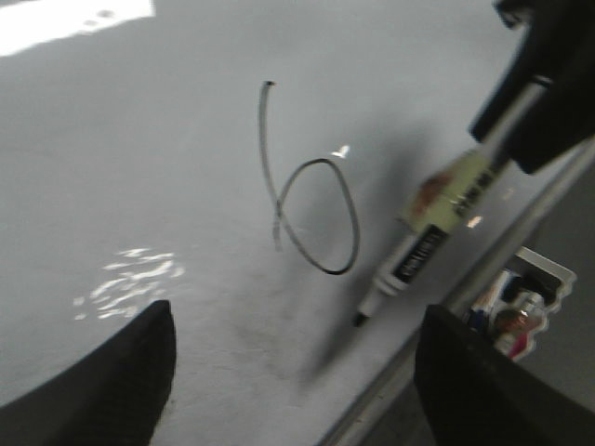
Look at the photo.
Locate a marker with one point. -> (418, 255)
